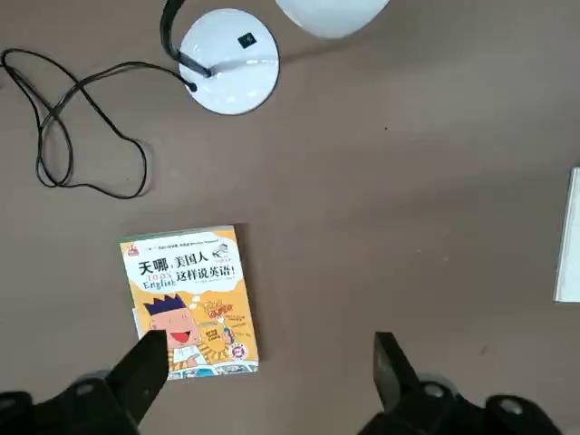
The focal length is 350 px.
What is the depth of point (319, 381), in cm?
59.3
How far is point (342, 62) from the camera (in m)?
0.503
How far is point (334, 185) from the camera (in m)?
0.534
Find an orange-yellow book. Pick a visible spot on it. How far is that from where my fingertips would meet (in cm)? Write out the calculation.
Where the fingertips would meet: pixel (273, 336), depth ≈ 15.6 cm
Orange-yellow book: pixel (190, 304), depth ≈ 54.2 cm
Forward = object depth - fingertip depth = 54.2 - 15.6 = 38.6 cm
Right of the fingertips ≈ -14.7 cm
Down from the fingertips ≈ 7.5 cm
Straight-line distance = √(forward² + right² + down²) = √(38.6² + (-14.7)² + 7.5²) = 42.0 cm
